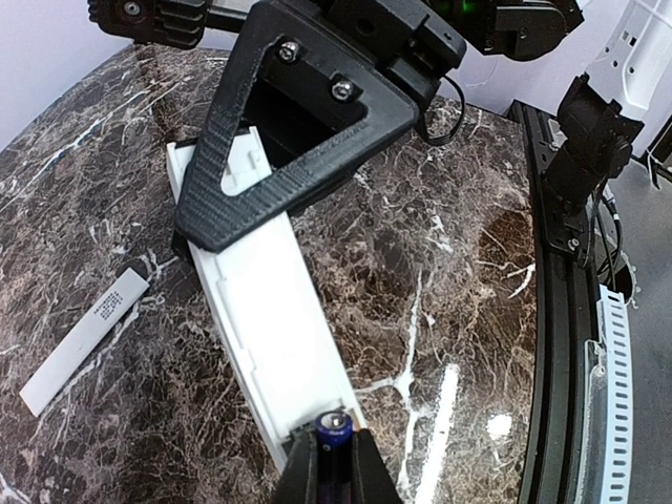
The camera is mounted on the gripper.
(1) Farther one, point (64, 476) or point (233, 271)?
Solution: point (64, 476)
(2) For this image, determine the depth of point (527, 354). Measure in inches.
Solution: 10.5 inches
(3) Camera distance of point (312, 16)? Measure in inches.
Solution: 3.9 inches
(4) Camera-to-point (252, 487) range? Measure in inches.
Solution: 7.9 inches
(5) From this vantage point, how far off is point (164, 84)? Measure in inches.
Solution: 17.7 inches
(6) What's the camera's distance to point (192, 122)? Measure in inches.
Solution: 15.6 inches
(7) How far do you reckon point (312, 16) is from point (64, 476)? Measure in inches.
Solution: 12.4 inches
